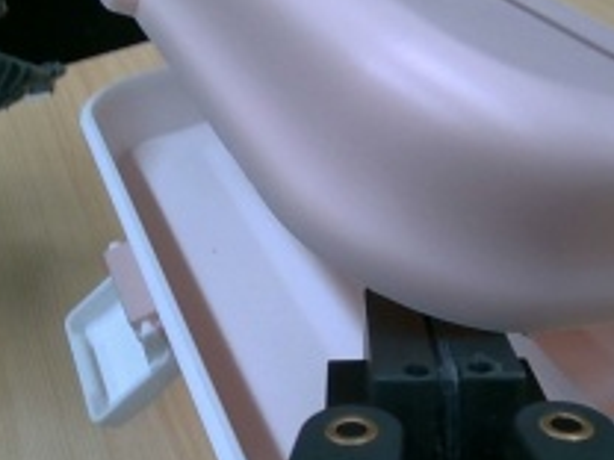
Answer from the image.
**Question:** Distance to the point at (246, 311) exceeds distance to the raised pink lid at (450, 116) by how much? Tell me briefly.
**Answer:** 5.1 inches farther.

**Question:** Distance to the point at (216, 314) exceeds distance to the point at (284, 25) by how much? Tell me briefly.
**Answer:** 4.3 inches farther.

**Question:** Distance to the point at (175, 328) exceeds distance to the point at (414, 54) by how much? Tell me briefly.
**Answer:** 3.6 inches farther.

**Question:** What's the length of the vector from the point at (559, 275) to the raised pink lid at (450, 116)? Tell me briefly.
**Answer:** Close to 1.0 inches.

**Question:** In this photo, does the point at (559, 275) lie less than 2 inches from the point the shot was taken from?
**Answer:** No.

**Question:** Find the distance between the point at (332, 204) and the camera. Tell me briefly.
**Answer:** That's 3.4 inches.

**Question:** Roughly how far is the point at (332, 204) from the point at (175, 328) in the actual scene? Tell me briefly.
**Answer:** Roughly 3.8 inches.

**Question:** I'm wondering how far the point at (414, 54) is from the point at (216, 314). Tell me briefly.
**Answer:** Around 5.5 inches, point to point.

